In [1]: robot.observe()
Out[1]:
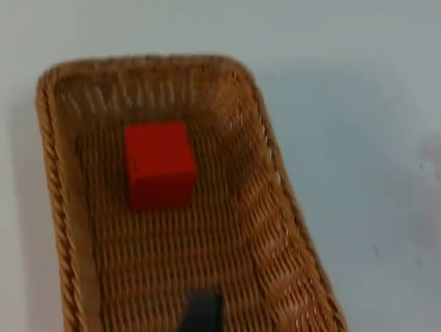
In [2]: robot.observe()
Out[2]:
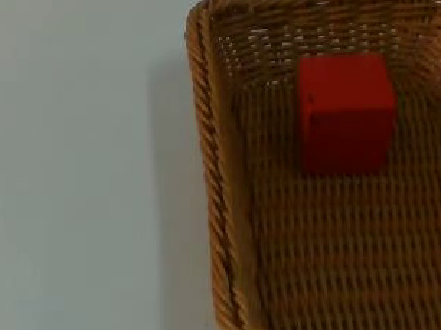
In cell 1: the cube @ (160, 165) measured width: 56 mm
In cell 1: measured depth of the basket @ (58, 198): 467 mm
